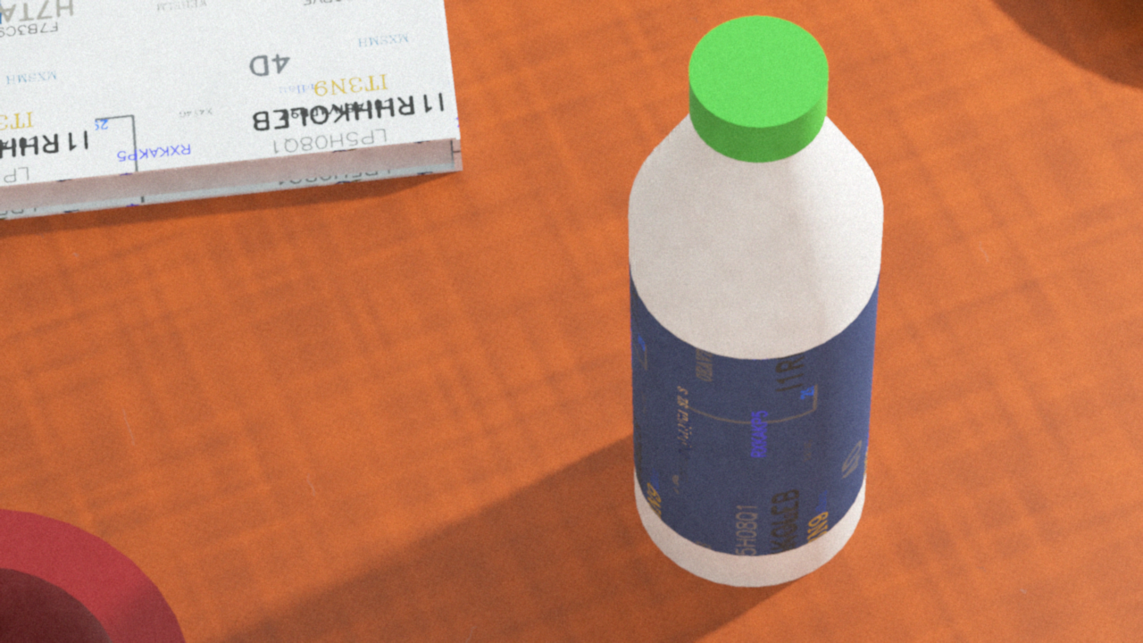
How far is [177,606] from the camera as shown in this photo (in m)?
1.004

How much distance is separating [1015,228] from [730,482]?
0.458 ft

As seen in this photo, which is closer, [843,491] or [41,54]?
[843,491]

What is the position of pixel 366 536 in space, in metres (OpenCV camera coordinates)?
(-0.051, 0.053, 1.014)

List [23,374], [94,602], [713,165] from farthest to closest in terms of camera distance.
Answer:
[23,374], [94,602], [713,165]

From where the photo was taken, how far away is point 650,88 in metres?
1.088

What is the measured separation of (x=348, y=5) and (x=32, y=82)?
8.6 centimetres

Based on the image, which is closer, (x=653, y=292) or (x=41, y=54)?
(x=653, y=292)

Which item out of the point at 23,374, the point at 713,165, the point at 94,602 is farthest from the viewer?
the point at 23,374

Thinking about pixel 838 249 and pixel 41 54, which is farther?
pixel 41 54

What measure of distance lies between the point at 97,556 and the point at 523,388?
133 millimetres

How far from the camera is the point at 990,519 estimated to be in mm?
1012

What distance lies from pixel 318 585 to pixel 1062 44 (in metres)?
0.254

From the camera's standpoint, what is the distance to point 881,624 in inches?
39.22

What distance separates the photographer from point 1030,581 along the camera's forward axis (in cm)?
100.2

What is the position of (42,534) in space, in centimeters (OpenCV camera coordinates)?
(-12.5, 5.0, 96.0)

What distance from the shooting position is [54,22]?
1087mm

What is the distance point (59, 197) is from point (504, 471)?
144 mm

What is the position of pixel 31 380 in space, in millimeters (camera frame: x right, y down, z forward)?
(-138, 15, 1042)

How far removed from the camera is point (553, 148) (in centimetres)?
107.8

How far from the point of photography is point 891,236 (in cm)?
106.0

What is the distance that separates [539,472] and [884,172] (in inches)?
5.04

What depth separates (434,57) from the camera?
107.7 cm
